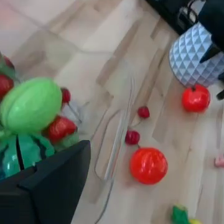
- Camera distance of the smooth light-green fruit at <32, 104>?
A: 14.1 cm
B: 21.6 cm
- B
- what is distance between the smooth light-green fruit at <32, 104> and the spot at pixel <137, 13>
A: 32.9 cm
B: 46.4 cm
- A
- Please give distance of the spot at pixel <83, 151> from the spot at pixel <88, 43>.
A: 3.3 cm
B: 13.6 cm
C: 6.7 cm
D: 27.6 cm
- D
- If I'm looking through this camera, how far away is the spot at pixel <220, 134>?
A: 72.4 cm
B: 16.5 cm
C: 27.0 cm
D: 44.2 cm
- D
